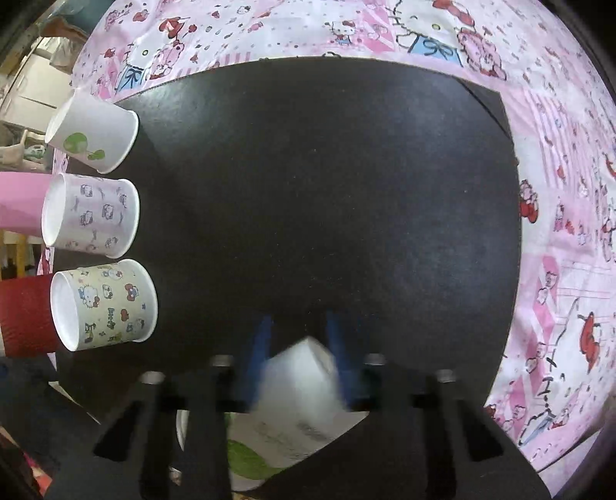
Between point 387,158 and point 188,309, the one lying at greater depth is point 188,309.
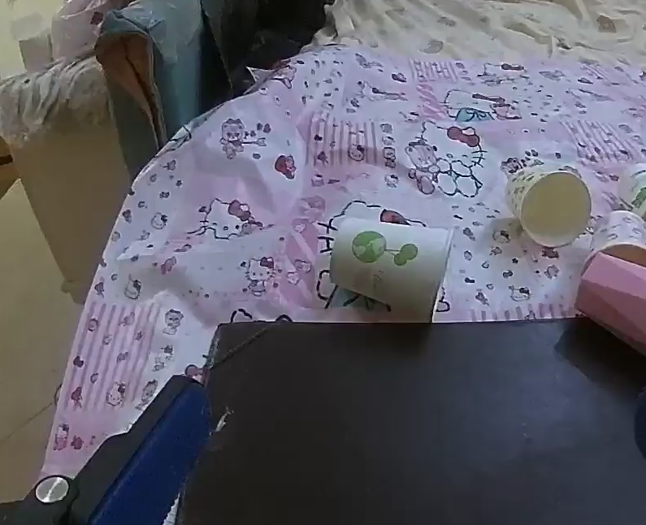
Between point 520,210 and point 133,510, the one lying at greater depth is point 520,210.
